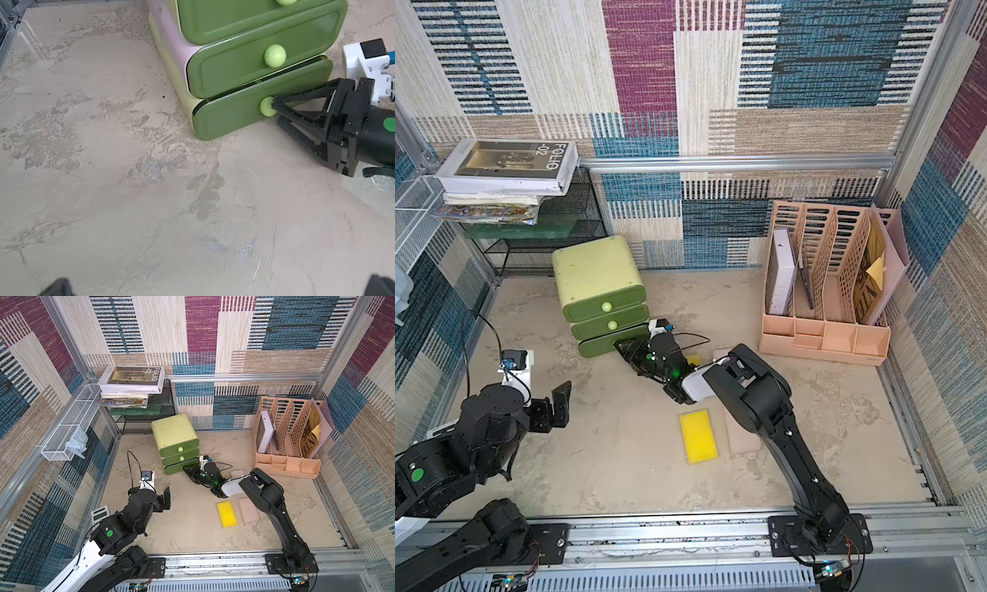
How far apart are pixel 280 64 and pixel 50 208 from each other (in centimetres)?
31.3

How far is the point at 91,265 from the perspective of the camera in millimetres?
346

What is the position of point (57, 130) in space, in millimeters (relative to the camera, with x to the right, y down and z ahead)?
(-194, -24, 441)

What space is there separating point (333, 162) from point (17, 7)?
62.2 cm

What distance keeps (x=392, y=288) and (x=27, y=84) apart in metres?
0.535

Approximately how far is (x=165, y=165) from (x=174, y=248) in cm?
9.9

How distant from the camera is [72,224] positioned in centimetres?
37.1

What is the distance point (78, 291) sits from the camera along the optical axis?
13.19 inches

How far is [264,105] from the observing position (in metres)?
0.369

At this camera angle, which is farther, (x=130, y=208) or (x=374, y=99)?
(x=130, y=208)

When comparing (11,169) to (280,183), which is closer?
(280,183)

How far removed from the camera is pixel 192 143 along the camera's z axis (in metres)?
0.407

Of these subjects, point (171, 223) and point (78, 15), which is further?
point (78, 15)

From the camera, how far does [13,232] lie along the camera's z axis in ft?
1.231

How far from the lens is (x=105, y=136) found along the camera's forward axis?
0.427m

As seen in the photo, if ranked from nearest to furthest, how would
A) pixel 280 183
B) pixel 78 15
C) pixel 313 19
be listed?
1. pixel 313 19
2. pixel 280 183
3. pixel 78 15

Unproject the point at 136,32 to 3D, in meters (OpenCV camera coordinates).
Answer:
(-0.106, -0.193, 0.529)

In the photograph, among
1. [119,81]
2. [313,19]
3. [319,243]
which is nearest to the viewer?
[313,19]

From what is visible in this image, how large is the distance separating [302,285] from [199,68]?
0.234 meters

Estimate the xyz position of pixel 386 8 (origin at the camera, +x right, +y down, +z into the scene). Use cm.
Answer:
(35.0, -24.2, 50.4)

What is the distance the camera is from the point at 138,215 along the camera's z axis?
1.206 ft

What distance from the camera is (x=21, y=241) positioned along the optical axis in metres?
0.369

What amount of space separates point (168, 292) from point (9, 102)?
0.359m
